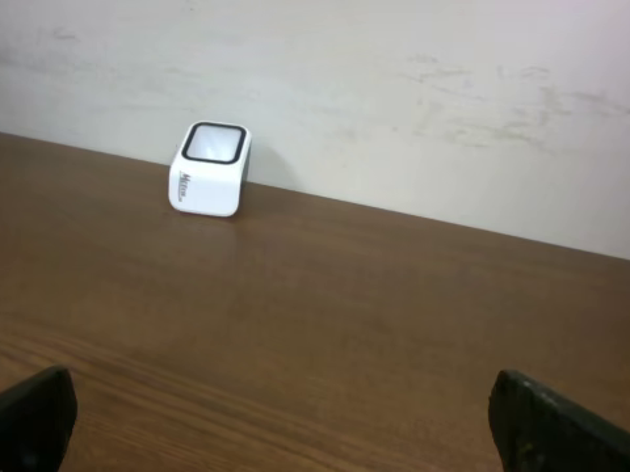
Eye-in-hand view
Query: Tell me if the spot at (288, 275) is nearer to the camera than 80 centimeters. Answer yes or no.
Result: Yes.
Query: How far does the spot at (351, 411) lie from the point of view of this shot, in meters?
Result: Approximately 0.309 meters.
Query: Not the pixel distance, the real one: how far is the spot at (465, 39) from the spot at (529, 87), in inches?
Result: Approximately 3.8 inches.
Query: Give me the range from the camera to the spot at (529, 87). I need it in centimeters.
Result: Approximately 53.3 centimeters.
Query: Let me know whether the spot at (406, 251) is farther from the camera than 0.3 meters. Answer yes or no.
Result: Yes.
